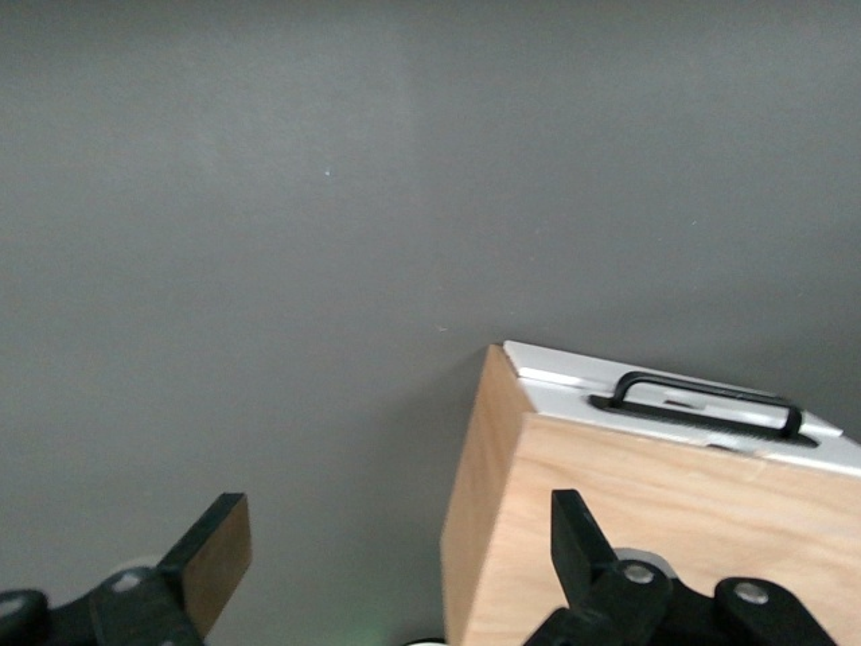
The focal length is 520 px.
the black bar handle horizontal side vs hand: right
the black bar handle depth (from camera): 45.8 cm
